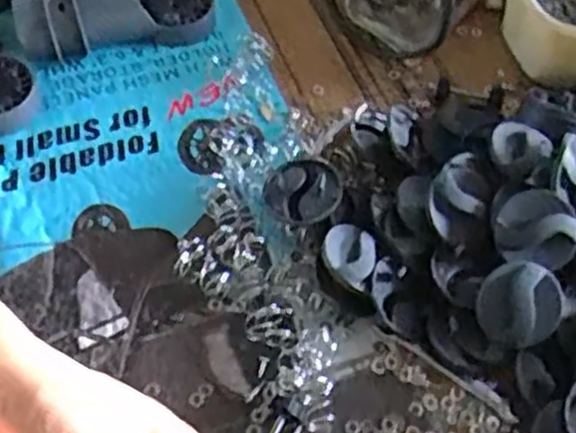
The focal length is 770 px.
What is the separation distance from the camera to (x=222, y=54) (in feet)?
2.20

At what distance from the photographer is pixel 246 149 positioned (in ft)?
1.97

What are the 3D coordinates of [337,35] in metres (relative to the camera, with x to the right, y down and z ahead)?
(0.046, -0.162, 0.707)

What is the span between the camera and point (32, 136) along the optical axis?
628 millimetres

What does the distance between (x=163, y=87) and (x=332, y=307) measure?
0.25 meters

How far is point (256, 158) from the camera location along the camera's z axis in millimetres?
600

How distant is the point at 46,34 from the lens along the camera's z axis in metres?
0.65

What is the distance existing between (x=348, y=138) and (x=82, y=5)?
25.8cm

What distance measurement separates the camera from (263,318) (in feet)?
1.73

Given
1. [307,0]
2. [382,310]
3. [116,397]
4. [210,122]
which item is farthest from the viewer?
[307,0]

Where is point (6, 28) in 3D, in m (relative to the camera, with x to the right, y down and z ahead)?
(-0.230, -0.152, 0.657)

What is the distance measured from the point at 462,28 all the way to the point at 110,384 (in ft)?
1.63

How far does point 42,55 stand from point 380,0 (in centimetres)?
29.3

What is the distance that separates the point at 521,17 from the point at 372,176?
0.19 m

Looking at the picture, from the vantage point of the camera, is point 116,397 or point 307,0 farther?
point 307,0

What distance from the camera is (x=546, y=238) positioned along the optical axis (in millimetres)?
522

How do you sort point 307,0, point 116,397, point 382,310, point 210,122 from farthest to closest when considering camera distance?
1. point 307,0
2. point 210,122
3. point 382,310
4. point 116,397

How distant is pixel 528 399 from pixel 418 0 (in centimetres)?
38.7

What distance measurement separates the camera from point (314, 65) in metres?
0.69

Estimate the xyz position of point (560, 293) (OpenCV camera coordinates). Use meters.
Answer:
(0.188, 0.053, 0.517)

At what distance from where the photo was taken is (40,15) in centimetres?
65.2

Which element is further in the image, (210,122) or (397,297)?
(210,122)

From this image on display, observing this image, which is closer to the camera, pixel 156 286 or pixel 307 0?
pixel 156 286
